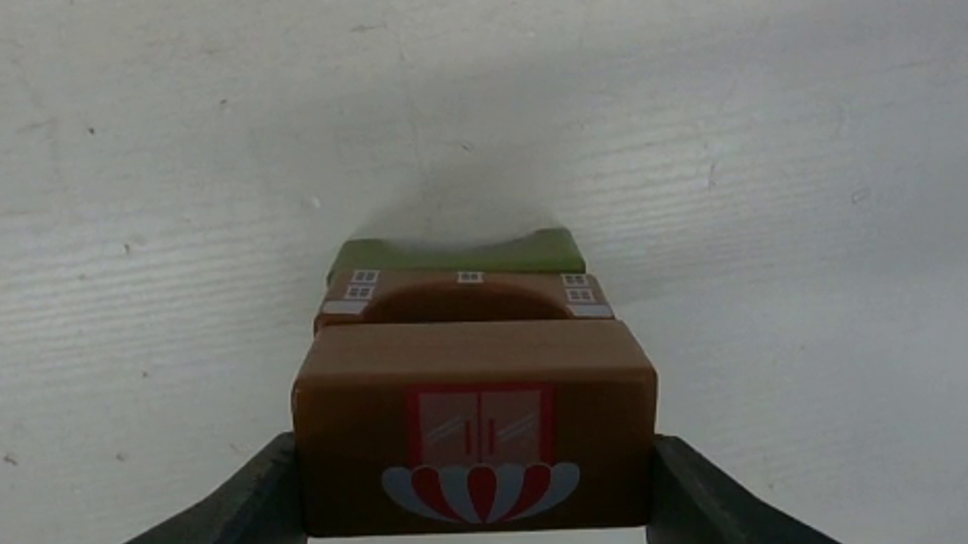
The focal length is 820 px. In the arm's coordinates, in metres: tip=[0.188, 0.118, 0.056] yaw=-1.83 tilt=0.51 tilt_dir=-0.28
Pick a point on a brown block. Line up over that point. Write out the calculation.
Brown block: at (433, 428)
Spot straight below the gripper: (486, 437)
Gap right in the image: about -0.009 m
Gap up in the image: about 0.009 m
Image right, in the arm's axes = (cos(yaw), sin(yaw)) = (cos(-1.83), sin(-1.83)) = (-0.256, -0.967)
Image up, in the arm's axes = (-sin(yaw), cos(yaw)) = (0.967, -0.256)
Move = gap right * image right + gap up * image up = -0.009 * (-0.256, -0.967) + 0.009 * (0.967, -0.256) = (0.011, 0.006) m
Target = tip + move = (0.188, 0.118) + (0.011, 0.006) = (0.199, 0.124) m
Length of the move = sqrt(0.011^2 + 0.006^2) = 0.013 m
Lined up before moving (within 0.02 m)? 0.013 < 0.02, so yes
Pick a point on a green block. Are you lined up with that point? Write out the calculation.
Green block: at (549, 252)
Spot straight below the gripper: (486, 437)
Gap right in the image: about 0.015 m
Gap up in the image: about 0.016 m
Image right, in the arm's axes = (cos(yaw), sin(yaw)) = (cos(-1.83), sin(-1.83)) = (-0.256, -0.967)
Image up, in the arm's axes = (-sin(yaw), cos(yaw)) = (0.967, -0.256)
Move = gap right * image right + gap up * image up = 0.015 * (-0.256, -0.967) + 0.016 * (0.967, -0.256) = (0.012, -0.019) m
Target = tip + move = (0.188, 0.118) + (0.012, -0.019) = (0.200, 0.099) m
Length of the move = sqrt(0.012^2 + (-0.019)^2) = 0.022 m
Lined up (within 0.02 m)? 0.022 >= 0.02, so no
